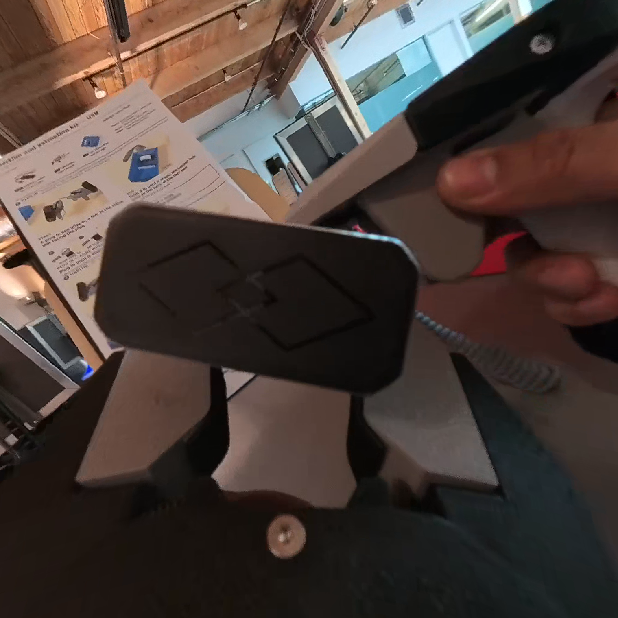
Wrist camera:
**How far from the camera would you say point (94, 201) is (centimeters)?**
45.7 cm

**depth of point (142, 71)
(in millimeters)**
4361 mm

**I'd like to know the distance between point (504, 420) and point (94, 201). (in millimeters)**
553 mm

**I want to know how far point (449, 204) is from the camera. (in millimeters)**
115 mm

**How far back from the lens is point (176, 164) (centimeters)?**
49.1 cm

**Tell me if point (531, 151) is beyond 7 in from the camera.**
no

